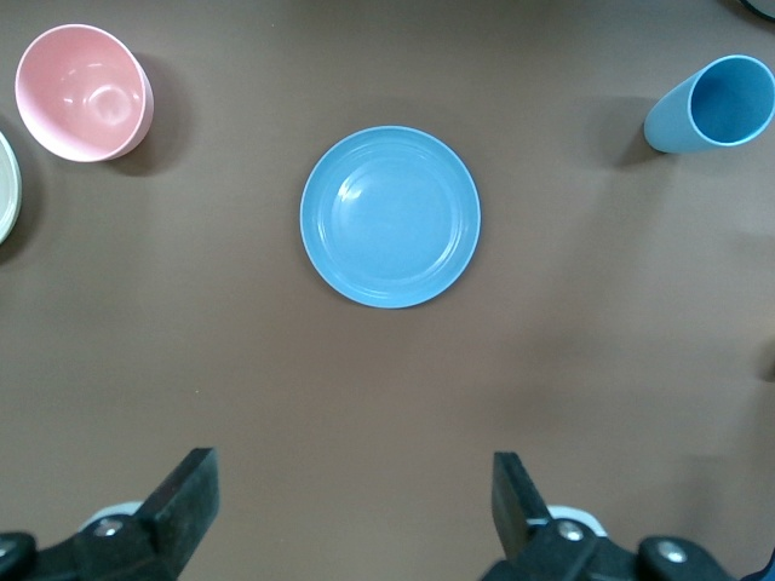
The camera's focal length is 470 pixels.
Relative to where the gripper currently aims, the blue plate seen at column 391, row 217 lies 1.6 centimetres right and 10.2 centimetres up.
Ignoring sideways offset, the blue plate seen at column 391, row 217 is ahead of the fingertips along the gripper's pointing direction by 38.7 centimetres.
